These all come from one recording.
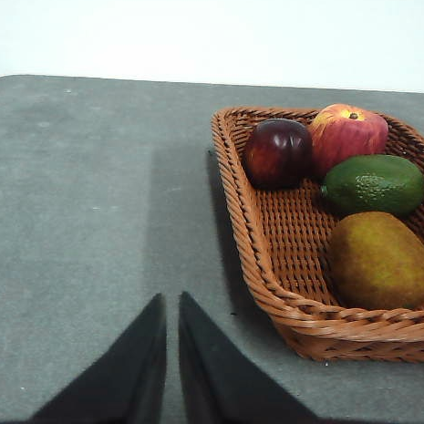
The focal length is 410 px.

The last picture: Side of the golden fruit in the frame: right.
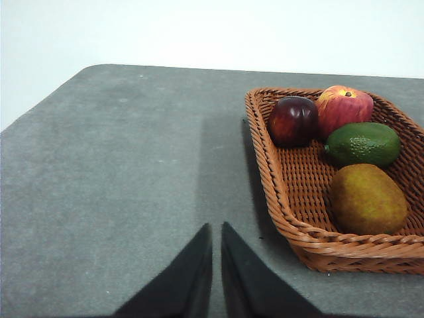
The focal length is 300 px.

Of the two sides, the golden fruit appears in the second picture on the right.
